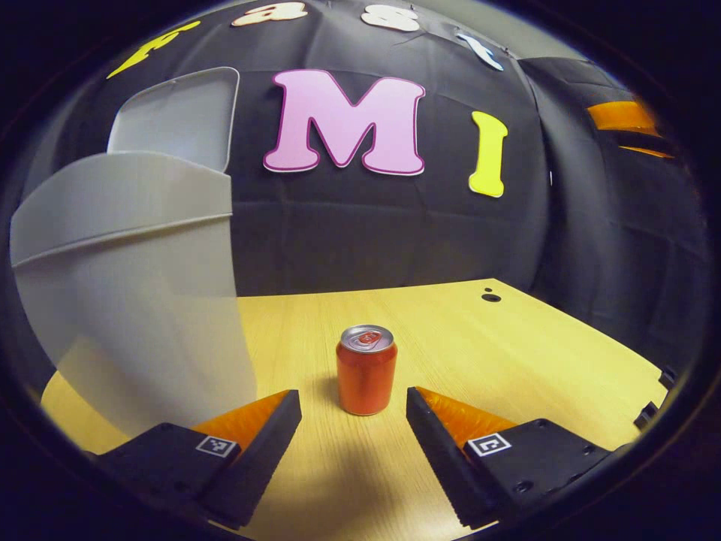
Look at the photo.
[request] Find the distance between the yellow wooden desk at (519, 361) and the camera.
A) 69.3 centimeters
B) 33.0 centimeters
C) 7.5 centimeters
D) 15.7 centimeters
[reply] B
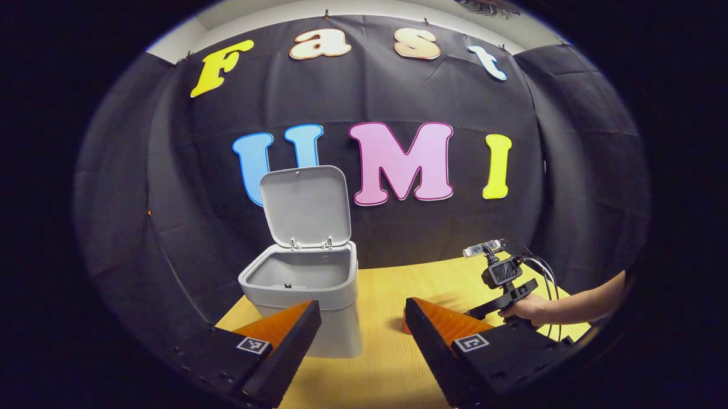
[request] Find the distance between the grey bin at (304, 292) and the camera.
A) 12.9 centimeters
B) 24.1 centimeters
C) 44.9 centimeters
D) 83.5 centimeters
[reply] B
